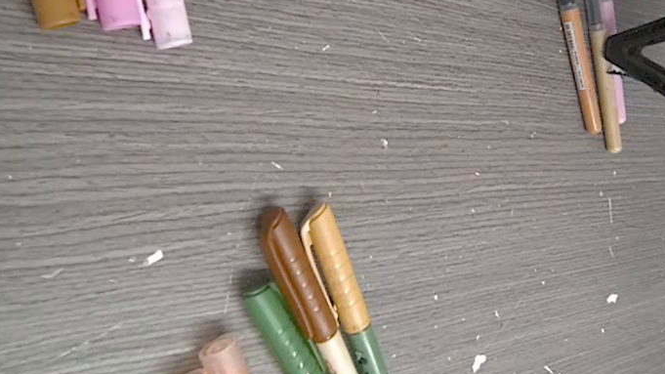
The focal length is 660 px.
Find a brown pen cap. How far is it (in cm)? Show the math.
Pixel: (286, 255)
Edge pixels: (266, 211), (324, 340)
Span in pixels = √((324 - 266)² + (340 - 211)²) = 141 px
Physical span ≈ 5.9 cm
Depth = focal length × physical span / span in pixels = 660 × 5.9 / 141 = 27.6 cm
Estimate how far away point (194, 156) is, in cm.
26.4
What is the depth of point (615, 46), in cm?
42.9
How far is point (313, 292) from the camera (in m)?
0.282
